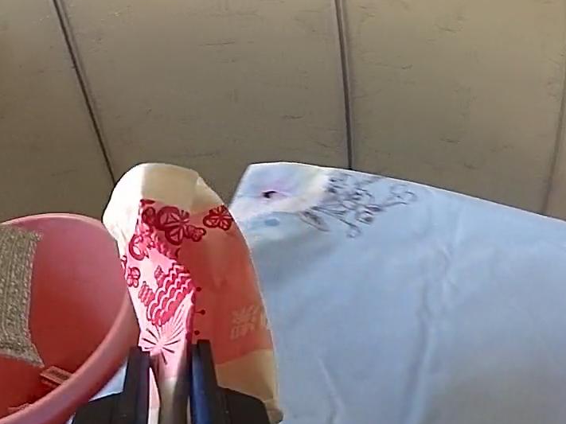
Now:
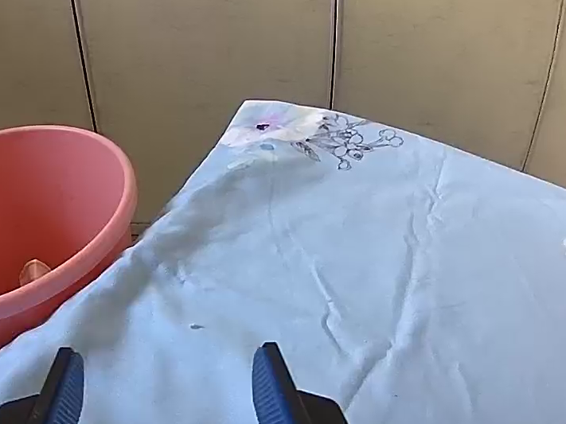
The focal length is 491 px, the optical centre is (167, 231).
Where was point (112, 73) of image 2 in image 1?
[124, 128]
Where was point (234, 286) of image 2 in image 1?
hidden
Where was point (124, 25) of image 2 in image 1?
[128, 79]
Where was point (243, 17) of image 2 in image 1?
[247, 57]
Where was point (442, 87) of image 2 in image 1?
[458, 100]
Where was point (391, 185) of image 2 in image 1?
[402, 249]
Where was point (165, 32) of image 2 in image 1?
[171, 82]
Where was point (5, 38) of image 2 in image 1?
[12, 104]
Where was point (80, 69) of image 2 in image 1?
[91, 128]
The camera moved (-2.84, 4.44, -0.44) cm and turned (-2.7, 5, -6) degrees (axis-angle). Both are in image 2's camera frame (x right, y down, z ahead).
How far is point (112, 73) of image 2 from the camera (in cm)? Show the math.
Same point in image 1: (124, 128)
Lens distortion: too large to triangulate
Depth by eye ≈ 76.4 cm
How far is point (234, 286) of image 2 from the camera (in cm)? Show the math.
Same point in image 1: hidden, so can't triangulate
Depth by eye ≈ 26.4 cm
